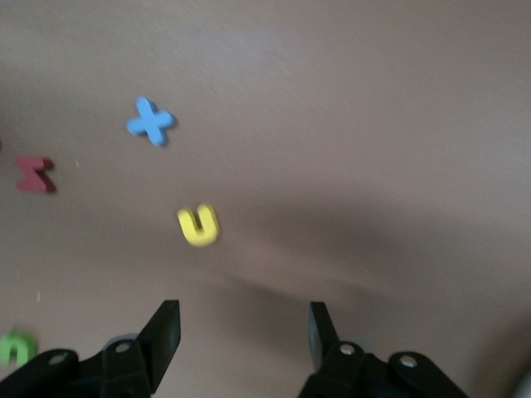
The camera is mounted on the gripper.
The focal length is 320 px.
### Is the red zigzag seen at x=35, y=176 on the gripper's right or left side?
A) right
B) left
B

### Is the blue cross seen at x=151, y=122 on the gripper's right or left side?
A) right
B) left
B

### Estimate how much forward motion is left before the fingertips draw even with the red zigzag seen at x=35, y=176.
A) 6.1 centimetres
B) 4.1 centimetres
A

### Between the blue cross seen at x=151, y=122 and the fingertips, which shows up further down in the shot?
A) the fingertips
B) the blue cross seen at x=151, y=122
A

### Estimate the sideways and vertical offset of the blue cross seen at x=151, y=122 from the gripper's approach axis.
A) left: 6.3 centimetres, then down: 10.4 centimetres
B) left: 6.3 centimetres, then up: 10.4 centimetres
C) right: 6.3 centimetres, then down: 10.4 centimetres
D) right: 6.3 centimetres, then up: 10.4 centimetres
B

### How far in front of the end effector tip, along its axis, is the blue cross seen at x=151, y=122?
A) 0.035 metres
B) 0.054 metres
B

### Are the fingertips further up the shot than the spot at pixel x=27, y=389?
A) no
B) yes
B

